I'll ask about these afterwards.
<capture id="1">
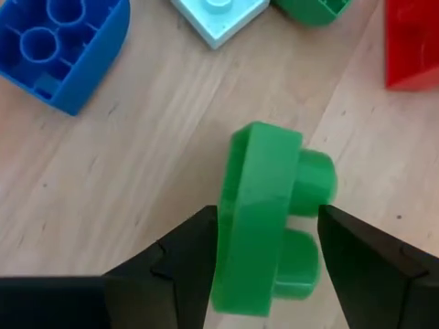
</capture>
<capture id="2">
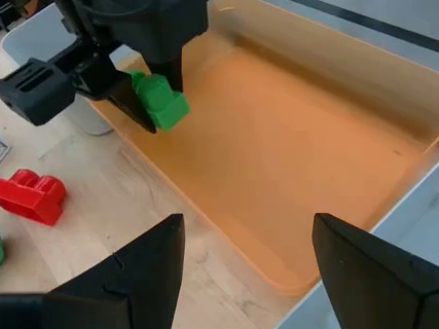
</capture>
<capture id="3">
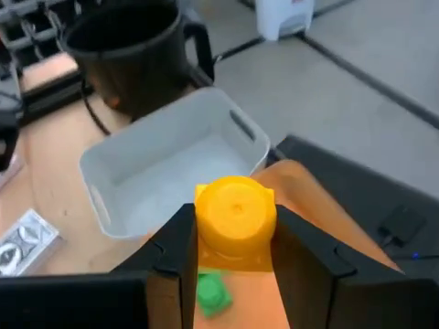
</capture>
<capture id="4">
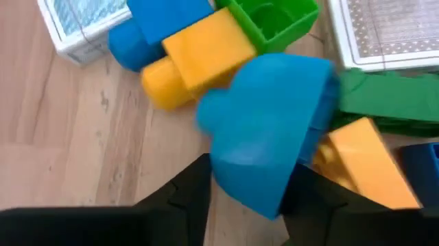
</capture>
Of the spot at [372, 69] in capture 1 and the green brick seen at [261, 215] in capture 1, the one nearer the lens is the green brick seen at [261, 215] in capture 1.
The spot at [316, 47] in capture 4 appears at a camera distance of 136mm.
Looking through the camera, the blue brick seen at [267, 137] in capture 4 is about 77mm away.
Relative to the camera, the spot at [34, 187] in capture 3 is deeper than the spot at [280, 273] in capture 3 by 332mm.
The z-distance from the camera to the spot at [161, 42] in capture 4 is 112mm.
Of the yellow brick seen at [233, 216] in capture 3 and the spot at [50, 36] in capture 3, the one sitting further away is the spot at [50, 36] in capture 3.
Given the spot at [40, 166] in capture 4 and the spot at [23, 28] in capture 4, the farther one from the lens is the spot at [23, 28] in capture 4.
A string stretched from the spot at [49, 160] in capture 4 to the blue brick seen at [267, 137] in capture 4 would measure 136mm.
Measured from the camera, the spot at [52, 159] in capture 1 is 124mm away.
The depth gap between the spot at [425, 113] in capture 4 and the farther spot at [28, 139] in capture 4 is 44mm.
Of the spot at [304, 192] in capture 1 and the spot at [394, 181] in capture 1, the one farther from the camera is the spot at [394, 181] in capture 1.
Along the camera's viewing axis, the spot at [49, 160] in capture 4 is 135mm out.
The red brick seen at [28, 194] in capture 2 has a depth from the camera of 289mm.
